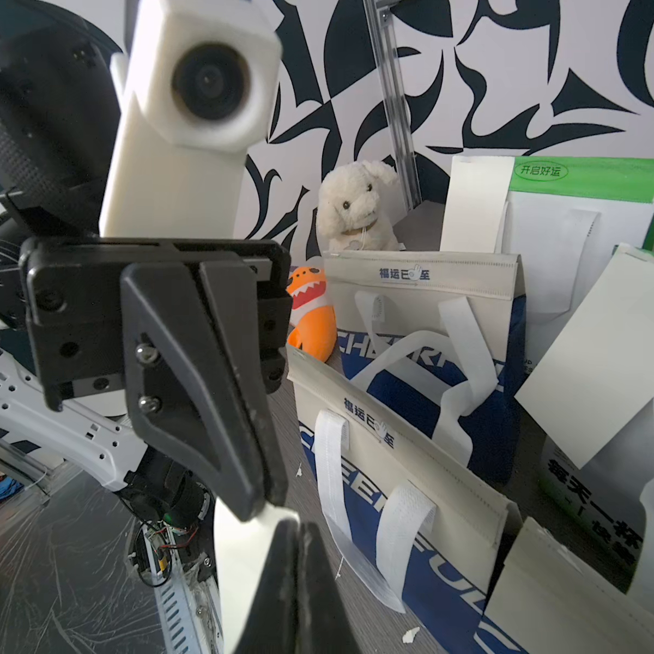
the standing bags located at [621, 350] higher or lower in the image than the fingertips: higher
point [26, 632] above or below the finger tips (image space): below
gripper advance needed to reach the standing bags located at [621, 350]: 15 centimeters
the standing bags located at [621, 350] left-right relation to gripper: right
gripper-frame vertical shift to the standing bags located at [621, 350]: 3 centimeters down
